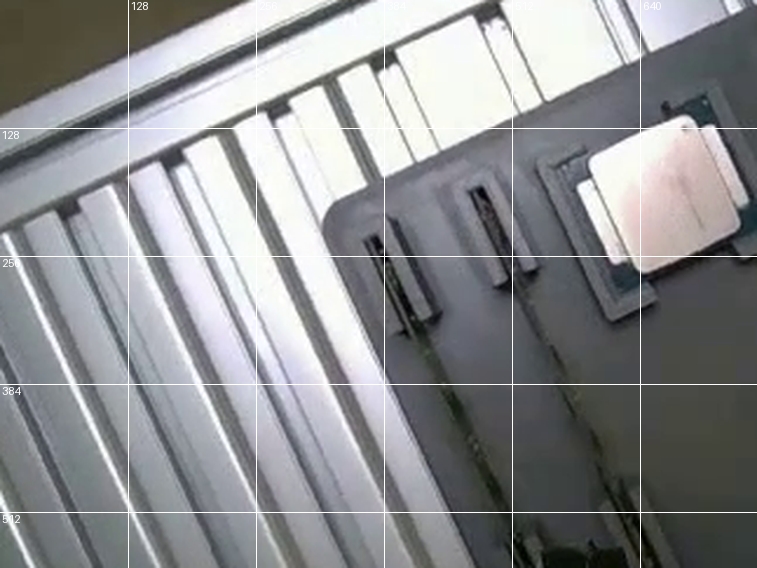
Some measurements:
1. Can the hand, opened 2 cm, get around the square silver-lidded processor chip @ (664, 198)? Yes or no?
No
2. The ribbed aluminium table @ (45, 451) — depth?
31.9 cm
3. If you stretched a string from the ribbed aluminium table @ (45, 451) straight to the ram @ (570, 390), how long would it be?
18.3 cm
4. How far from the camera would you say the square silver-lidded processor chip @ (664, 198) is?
29.3 cm
